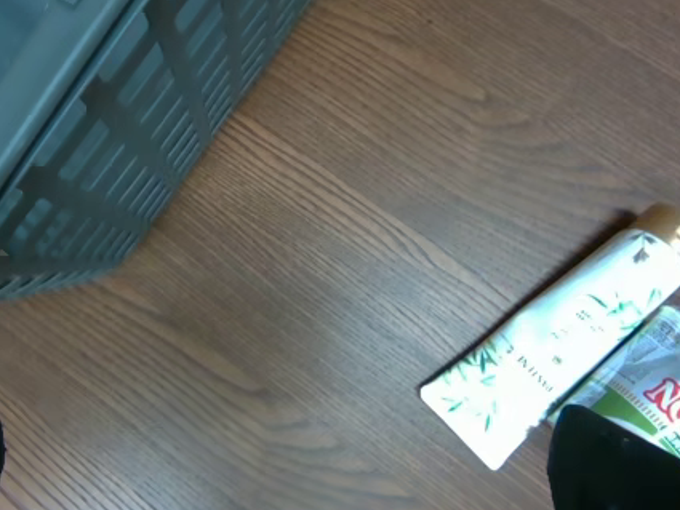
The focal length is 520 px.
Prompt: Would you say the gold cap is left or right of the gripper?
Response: From what I can see, right.

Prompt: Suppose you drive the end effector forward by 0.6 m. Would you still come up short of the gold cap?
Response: No

